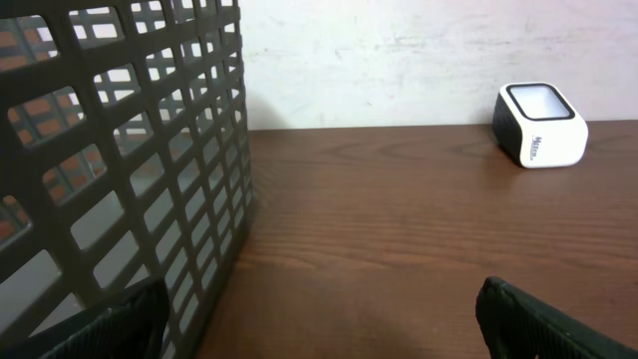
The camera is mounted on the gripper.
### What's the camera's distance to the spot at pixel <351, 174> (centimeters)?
It's 46.8 centimeters away.

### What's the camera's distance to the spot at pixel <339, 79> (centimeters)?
It's 54.7 centimeters away.

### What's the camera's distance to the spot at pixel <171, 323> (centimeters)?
It's 20.0 centimeters away.

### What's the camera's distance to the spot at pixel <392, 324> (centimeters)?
It's 26.7 centimeters away.

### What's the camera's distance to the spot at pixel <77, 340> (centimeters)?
It's 6.4 centimeters away.

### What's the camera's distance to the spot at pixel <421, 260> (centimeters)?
It's 32.4 centimeters away.

